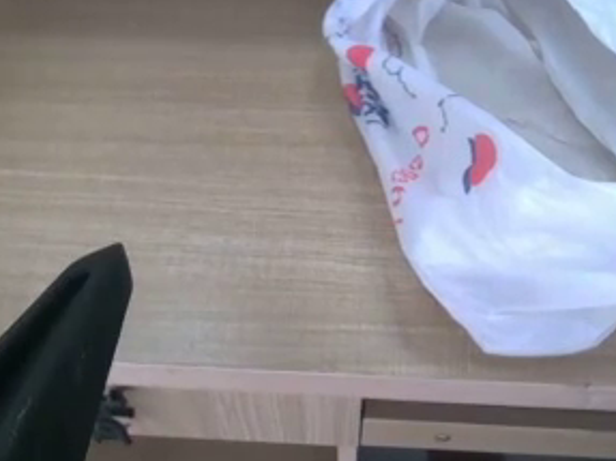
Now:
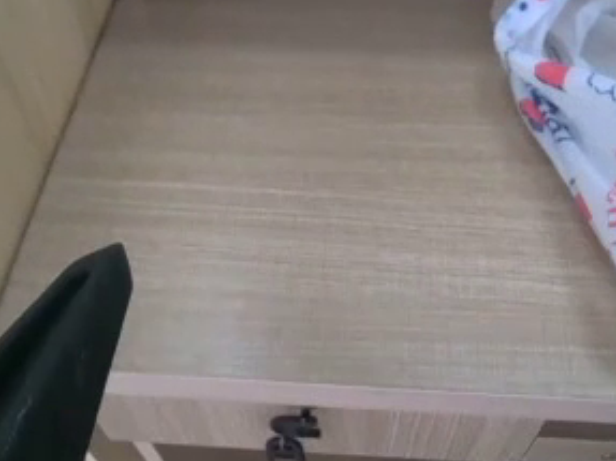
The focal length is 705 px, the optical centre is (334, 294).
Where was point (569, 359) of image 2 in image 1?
[360, 336]
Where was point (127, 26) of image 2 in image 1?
out of view
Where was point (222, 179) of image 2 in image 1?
[47, 165]
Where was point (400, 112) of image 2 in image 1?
[234, 99]
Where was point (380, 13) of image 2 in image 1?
[232, 4]
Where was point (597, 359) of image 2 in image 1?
[388, 336]
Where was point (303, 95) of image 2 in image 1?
[142, 84]
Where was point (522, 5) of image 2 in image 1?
out of view
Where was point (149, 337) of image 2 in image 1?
out of view
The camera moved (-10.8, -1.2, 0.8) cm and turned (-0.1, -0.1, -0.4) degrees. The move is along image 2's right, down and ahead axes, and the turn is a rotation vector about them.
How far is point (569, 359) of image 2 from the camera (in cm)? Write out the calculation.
In image 1: (360, 336)
Lens distortion: small
Without the rotation = (360, 336) rotated by (0.1, 0.1, 0.4) degrees = (361, 335)
Shift in x = 361 − 569 = -208 px
Pixels from centre = 361 − 334 = 27 px
Depth = (focal length × move right − pixels from centre × move ahead) / shift = (705 × (-10.8) − 27 × 0.8) / (-208) = (-7614 − 21.6) / (-208) = -7635.6 / (-208) = 36.7 cm
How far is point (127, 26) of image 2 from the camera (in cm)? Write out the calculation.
In image 1: out of view, so can't triangulate
Estimated depth ≈ 50.3 cm
